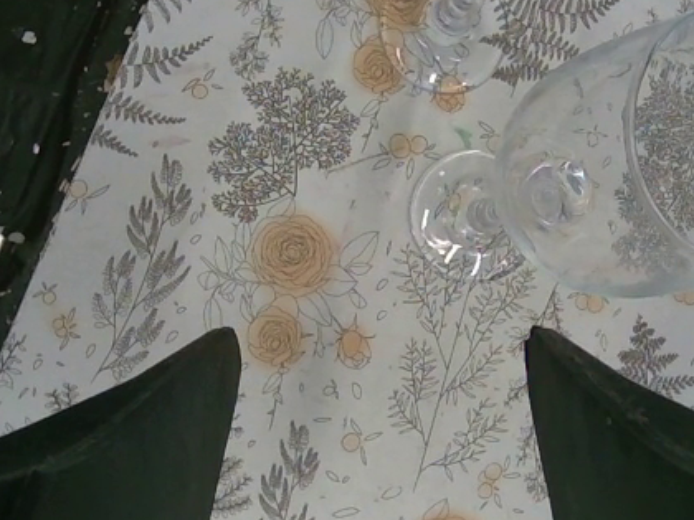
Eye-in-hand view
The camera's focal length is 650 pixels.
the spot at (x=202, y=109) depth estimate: 32.0cm
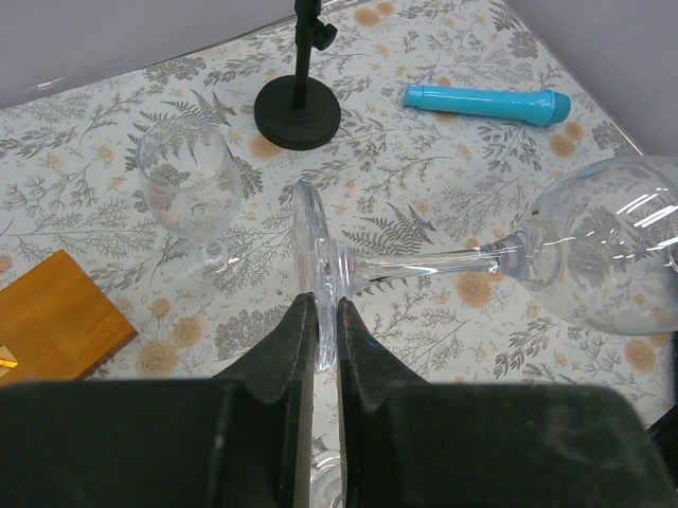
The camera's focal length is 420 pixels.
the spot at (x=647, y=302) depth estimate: 15.0cm
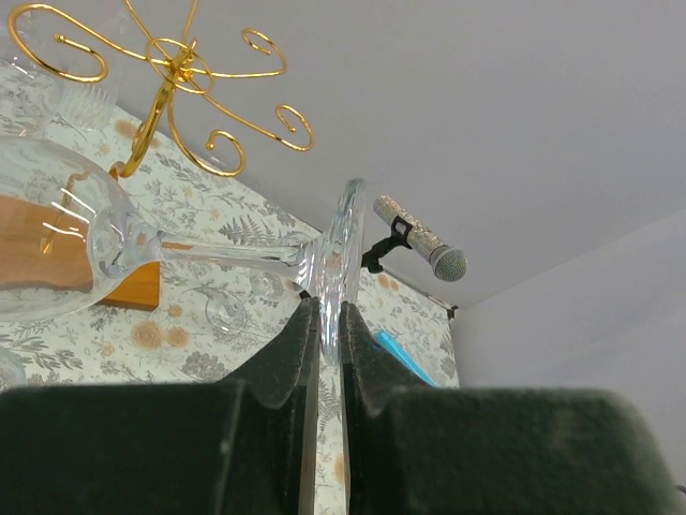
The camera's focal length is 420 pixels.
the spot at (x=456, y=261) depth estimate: 59.6cm
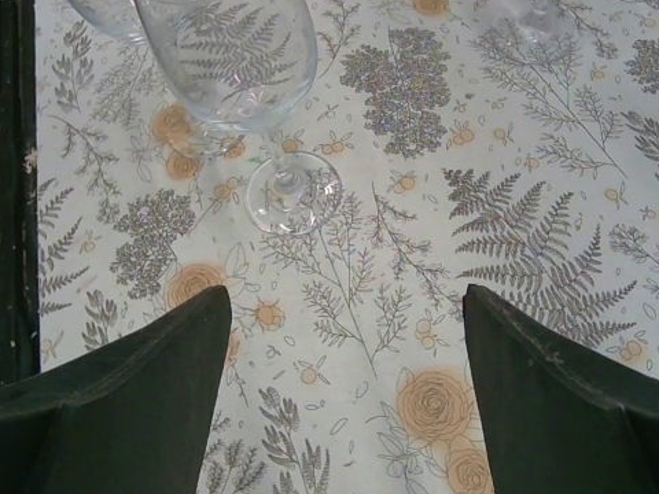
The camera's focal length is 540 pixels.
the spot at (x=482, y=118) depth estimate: 39.8cm
